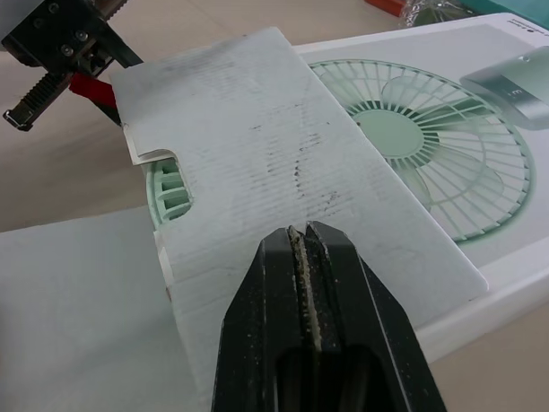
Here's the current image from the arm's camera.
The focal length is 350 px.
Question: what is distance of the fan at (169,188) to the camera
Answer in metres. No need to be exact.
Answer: Roughly 0.12 m

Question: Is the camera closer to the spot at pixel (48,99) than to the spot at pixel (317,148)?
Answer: Nope

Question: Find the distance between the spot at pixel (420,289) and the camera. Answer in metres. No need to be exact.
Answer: Roughly 0.10 m

